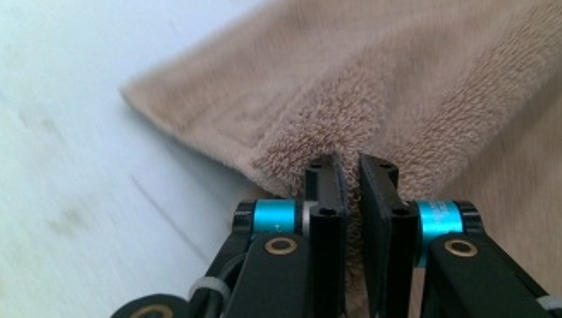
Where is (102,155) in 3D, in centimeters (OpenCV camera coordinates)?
(-7.9, -0.1, 17.1)

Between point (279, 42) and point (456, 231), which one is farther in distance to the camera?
point (279, 42)

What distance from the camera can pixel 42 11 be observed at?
23.5 cm

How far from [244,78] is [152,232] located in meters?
0.088

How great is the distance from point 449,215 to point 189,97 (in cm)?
13.9

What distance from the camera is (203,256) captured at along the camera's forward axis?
0.141 meters

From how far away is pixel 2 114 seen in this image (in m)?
0.189

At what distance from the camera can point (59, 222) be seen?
0.153 meters

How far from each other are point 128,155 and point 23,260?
5.5 cm

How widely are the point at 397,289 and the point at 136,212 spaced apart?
0.113 m

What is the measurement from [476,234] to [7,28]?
26.6 cm

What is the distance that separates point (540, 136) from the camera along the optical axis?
0.527 feet

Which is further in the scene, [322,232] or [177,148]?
[177,148]

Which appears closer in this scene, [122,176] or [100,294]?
[100,294]

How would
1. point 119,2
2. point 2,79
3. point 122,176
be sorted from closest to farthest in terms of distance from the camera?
1. point 122,176
2. point 2,79
3. point 119,2

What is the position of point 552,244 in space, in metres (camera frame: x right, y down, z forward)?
(0.103, 0.033, 0.132)

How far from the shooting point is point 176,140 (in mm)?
172

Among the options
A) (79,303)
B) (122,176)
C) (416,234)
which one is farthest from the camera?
(122,176)

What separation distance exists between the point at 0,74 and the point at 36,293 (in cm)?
12.7

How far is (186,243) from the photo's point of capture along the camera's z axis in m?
0.145

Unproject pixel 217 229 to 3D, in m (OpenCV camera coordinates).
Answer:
(-0.025, 0.028, 0.147)

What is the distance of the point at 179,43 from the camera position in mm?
211

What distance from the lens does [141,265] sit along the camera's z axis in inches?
5.55
